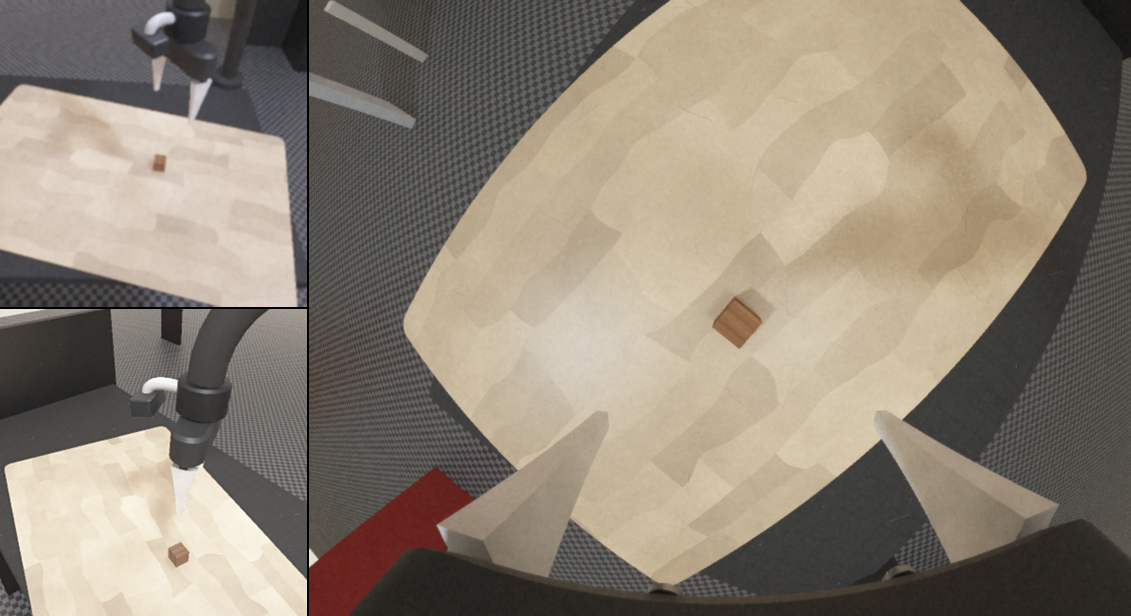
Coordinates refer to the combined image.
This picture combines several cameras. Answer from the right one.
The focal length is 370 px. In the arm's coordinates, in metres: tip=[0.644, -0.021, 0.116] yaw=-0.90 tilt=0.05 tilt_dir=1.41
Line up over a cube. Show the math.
Cube: pixel (736, 323)
Spot straight below the gripper: (737, 341)
Error right in the picture ≈ -0.001 m
Error up in the picture ≈ 0.013 m
Picture right, in the arm's axes = (cos(yaw), sin(yaw)) = (cos(-0.90), sin(-0.90)) = (0.622, -0.783)
Picture up, in the arm's axes = (-sin(yaw), cos(yaw)) = (0.783, 0.622)
Move = error right × picture right + error up × picture up = -0.001 × (0.622, -0.783) + 0.013 × (0.783, 0.622) = (0.010, 0.009) m
Target = tip + move = (0.644, -0.021) + (0.010, 0.009) = (0.654, -0.012) m
Length of the move = √(0.010² + 0.009²) = 0.013 m
Lined up already (within 0.02 m)? 0.013 < 0.02, so yes
